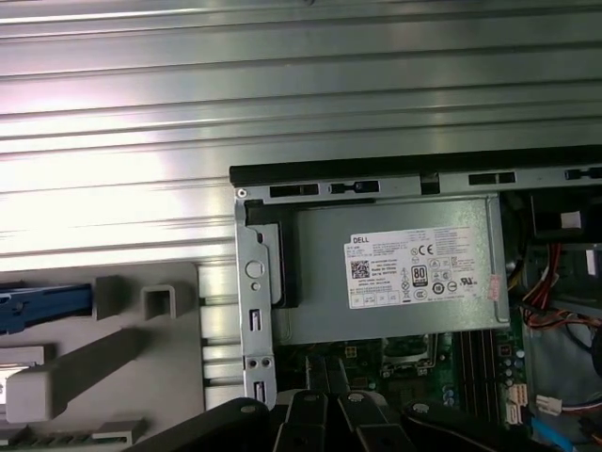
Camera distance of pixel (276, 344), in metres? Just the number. 0.210
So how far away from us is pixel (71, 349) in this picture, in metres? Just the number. 0.355
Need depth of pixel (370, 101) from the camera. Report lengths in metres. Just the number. 0.382
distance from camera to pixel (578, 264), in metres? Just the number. 0.363
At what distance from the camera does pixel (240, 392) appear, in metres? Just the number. 0.364
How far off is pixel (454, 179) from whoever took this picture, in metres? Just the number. 0.208
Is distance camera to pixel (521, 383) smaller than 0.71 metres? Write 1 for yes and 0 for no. 1
